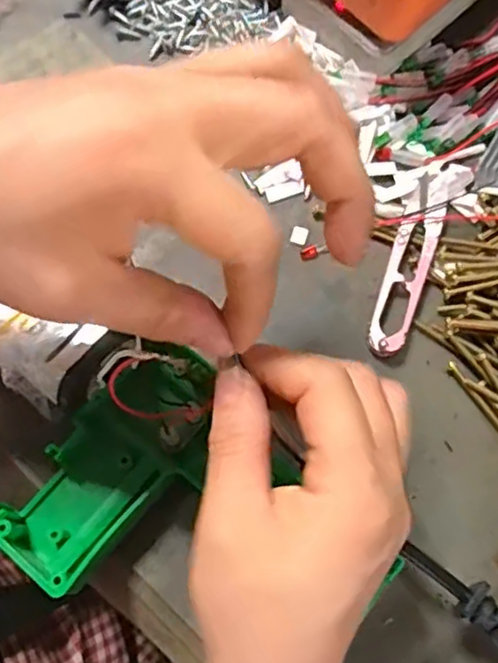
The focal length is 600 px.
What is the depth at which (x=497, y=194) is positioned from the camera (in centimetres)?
33.0

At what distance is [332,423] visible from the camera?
0.590ft

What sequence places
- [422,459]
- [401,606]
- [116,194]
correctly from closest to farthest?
[116,194] < [401,606] < [422,459]

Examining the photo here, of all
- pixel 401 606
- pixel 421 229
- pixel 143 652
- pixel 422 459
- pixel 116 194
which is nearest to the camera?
pixel 116 194

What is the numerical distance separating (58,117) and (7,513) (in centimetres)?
17.7

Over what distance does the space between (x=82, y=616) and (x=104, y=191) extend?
31.1 centimetres

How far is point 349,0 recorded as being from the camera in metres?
0.32

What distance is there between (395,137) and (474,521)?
0.21 m

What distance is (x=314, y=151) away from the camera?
6.69 inches

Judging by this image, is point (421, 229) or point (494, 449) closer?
point (494, 449)

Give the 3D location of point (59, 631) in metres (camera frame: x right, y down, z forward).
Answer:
(-0.114, 0.182, 0.346)

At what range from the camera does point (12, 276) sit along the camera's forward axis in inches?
6.55

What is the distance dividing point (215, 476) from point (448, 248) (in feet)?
0.66

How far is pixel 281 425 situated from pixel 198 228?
0.287 feet

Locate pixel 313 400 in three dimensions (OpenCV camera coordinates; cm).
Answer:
(2.0, 2.2, 18.3)

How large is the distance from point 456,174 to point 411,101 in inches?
1.87

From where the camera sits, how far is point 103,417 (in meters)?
0.28

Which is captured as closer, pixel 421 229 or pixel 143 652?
pixel 421 229

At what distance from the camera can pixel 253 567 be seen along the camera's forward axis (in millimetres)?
170

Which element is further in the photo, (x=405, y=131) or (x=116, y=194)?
(x=405, y=131)

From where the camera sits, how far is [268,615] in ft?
0.55

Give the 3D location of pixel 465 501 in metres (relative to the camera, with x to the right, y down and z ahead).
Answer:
(0.104, 0.083, 0.281)

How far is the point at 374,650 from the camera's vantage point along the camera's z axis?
26.0 cm
